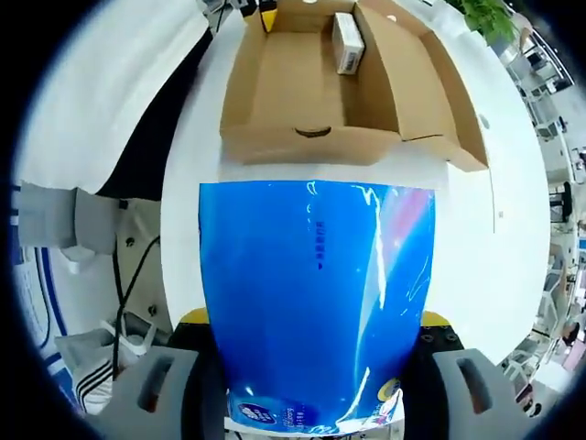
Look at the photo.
Query: Do you think the box at (293, 91) or the point at (391, 255) is closer to the camera?
Result: The point at (391, 255)
Query: How far are the box at (293, 91) and the soft blue plastic-wrapped pack at (315, 275) from each other? A rough figure will do.
Result: 258 millimetres
Query: Find the depth of the soft blue plastic-wrapped pack at (315, 275). A rough figure will do.
Result: 60 millimetres
